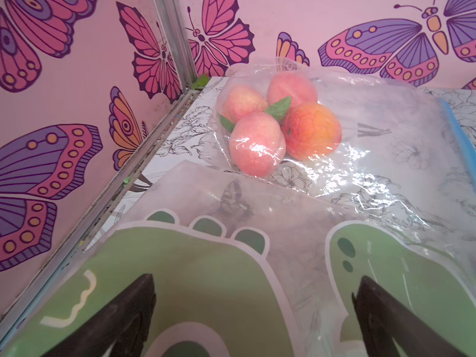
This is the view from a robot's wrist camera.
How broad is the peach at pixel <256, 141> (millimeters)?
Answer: 64 mm
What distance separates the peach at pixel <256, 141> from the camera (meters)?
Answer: 0.219 m
